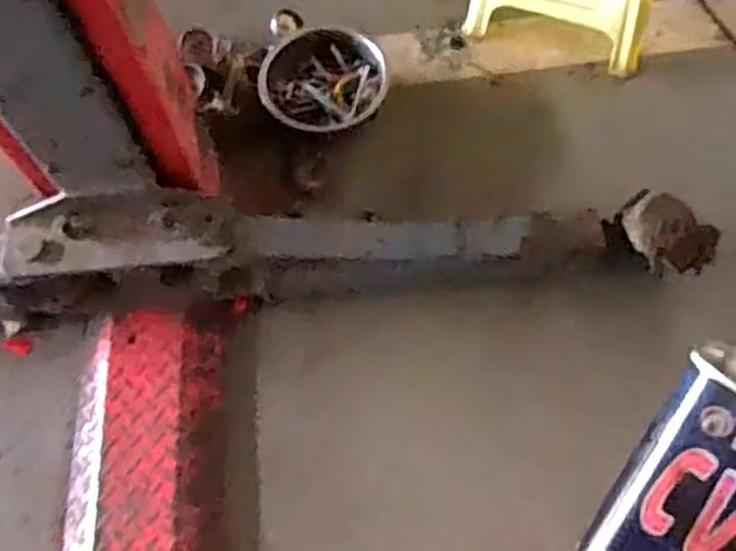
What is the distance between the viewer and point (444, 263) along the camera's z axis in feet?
4.822

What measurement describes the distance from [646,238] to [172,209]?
83.3 cm

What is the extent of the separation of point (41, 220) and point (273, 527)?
649 mm

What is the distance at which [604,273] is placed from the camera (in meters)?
1.443

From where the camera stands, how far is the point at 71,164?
125.0 centimetres

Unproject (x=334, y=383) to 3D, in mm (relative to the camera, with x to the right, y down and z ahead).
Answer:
(-62, 188, 1470)

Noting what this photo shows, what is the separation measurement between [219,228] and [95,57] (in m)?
0.413

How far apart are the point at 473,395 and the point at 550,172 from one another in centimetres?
45.6

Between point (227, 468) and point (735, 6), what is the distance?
1.520 metres

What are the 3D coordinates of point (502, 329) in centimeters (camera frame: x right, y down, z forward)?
(23.8, 9.0, 142.9)

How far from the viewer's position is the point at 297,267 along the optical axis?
1.486m

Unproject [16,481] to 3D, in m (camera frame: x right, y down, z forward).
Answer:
(-0.626, 0.360, 1.466)

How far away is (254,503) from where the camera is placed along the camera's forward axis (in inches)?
55.45

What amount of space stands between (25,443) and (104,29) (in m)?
0.828

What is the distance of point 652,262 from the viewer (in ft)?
4.658

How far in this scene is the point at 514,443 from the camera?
1.383m

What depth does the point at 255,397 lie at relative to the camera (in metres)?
1.463

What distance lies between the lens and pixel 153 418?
1453 mm
